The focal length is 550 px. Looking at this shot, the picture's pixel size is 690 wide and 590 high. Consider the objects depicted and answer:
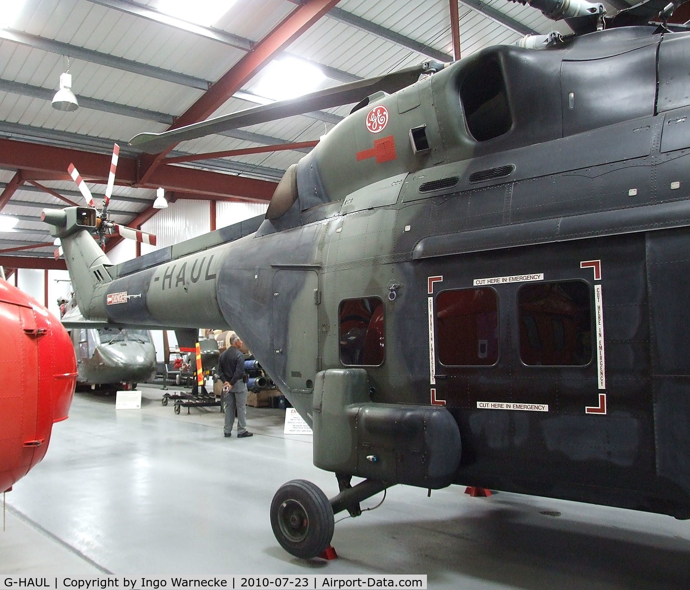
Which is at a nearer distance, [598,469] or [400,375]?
[598,469]

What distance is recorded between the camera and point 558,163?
127 inches

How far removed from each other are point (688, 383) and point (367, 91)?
3375 mm

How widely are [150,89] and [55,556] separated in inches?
428

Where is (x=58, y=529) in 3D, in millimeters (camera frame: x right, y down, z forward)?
(-2379, 1954, 4551)

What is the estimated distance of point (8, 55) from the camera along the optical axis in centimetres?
1054

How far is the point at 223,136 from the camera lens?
15344 millimetres

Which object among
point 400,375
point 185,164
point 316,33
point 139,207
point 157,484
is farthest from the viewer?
point 139,207

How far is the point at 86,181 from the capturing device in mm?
17172

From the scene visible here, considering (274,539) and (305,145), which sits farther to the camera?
(305,145)

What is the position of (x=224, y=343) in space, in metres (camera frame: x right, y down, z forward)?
(-3.60, 1.45, 16.36)

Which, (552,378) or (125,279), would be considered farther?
(125,279)

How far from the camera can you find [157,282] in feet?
21.4

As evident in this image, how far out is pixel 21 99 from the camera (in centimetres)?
1240

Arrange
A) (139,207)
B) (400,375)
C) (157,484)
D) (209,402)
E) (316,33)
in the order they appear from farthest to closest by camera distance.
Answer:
(139,207) > (209,402) > (316,33) > (157,484) > (400,375)

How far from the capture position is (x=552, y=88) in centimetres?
340

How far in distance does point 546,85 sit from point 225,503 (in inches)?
176

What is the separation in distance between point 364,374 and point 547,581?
1.73 meters

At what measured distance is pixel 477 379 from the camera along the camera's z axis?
329cm

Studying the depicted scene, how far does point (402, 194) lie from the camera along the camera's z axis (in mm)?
3928

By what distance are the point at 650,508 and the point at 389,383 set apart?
163 cm

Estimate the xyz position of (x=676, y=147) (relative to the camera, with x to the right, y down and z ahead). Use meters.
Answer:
(1.71, -0.76, 2.83)

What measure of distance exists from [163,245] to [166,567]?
22851 mm
